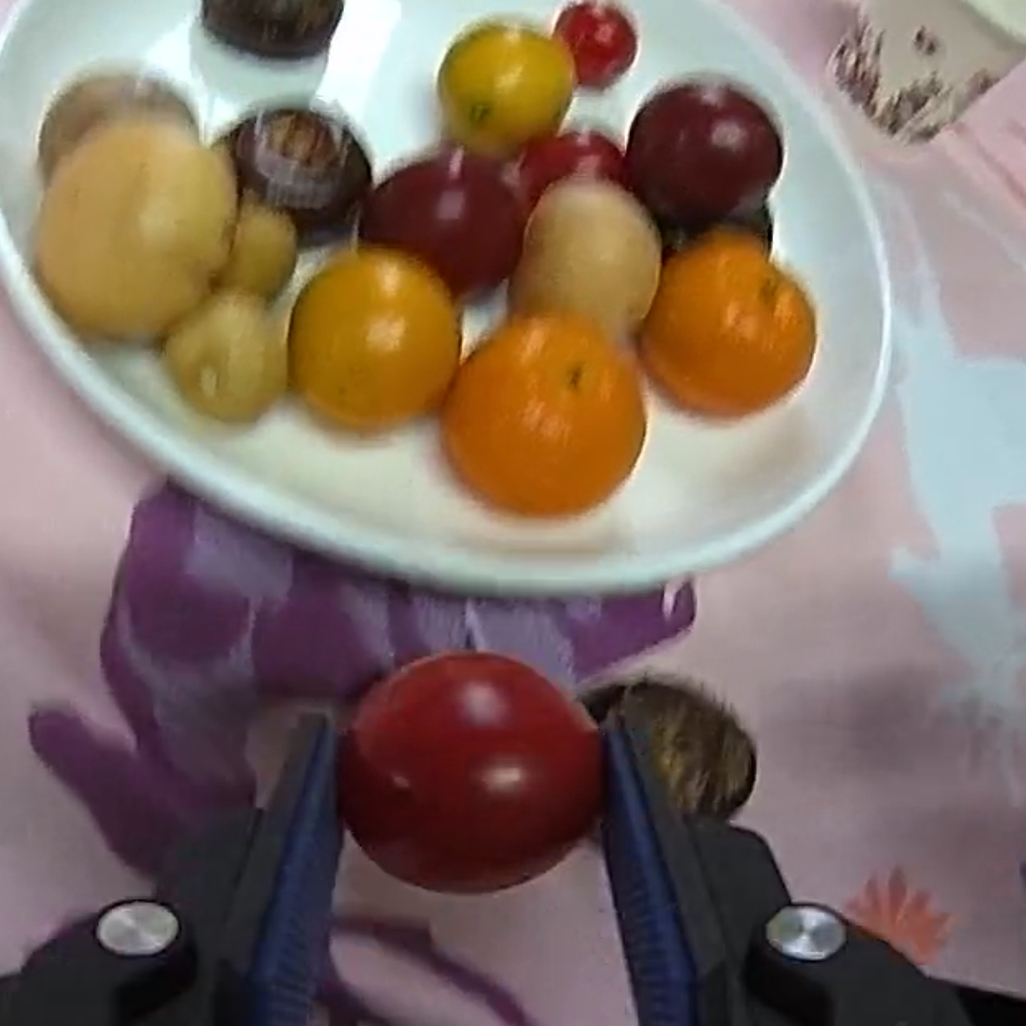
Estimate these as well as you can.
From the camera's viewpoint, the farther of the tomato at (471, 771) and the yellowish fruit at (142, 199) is the yellowish fruit.
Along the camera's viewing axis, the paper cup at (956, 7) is 30cm out.
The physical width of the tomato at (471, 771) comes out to 3cm.
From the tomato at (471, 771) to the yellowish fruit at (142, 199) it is 13cm.
